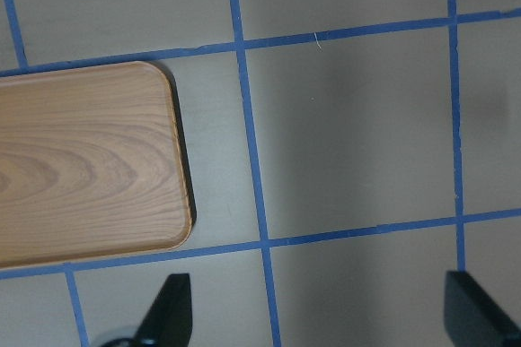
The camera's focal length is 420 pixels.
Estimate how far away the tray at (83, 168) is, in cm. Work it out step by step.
True size ≈ 22.5 cm
Edges: (73, 69), (95, 257)
Apparent size = √((95 - 73)² + (257 - 69)²) = 189 px
Depth = focal length · true size / apparent size = 420 · 22.5 / 189 = 50.0 cm
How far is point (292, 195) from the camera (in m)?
0.498
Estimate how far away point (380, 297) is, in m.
0.524
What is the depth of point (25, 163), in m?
0.480
